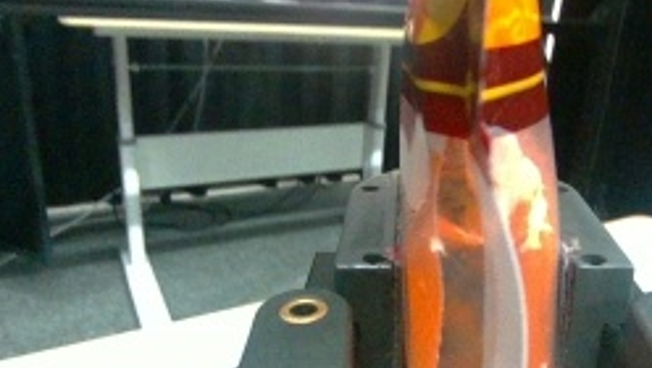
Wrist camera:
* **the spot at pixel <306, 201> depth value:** 228 cm.
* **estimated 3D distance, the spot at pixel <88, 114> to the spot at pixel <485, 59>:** 199 cm.
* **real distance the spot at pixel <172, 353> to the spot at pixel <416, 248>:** 34 cm.
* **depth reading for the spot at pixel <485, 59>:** 7 cm.
